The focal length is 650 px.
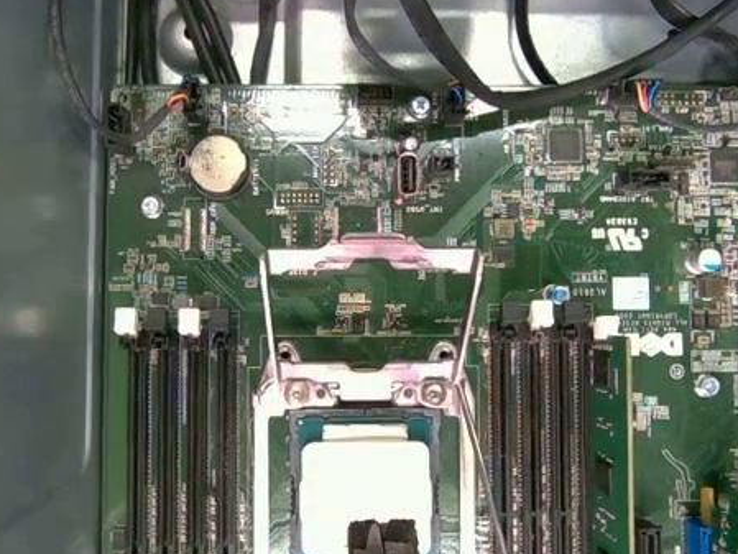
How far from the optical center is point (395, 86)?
0.235 meters

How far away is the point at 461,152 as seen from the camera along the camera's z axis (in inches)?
9.27

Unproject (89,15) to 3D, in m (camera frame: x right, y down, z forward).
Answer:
(-0.096, -0.090, 0.219)

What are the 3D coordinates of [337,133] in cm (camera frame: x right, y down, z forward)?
(-1.1, -5.1, 23.3)

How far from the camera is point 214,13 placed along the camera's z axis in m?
0.244

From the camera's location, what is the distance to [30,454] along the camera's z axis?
174 millimetres

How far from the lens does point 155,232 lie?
0.228 metres

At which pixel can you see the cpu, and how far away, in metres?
[362, 498], 0.217 metres

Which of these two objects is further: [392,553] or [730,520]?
[730,520]

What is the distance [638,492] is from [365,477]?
97 millimetres

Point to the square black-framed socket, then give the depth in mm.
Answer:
(298, 452), 220 mm

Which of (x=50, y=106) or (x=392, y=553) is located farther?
(x=50, y=106)

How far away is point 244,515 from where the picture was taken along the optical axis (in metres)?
0.223

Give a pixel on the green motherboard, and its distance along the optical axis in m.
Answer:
(576,222), 0.236 m

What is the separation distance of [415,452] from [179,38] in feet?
0.580

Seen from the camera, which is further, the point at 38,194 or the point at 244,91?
the point at 244,91

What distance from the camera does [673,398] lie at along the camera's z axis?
23.4 cm

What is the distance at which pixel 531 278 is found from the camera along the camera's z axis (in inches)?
9.20

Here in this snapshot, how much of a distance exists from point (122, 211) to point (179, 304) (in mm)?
39

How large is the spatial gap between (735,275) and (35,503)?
242 millimetres
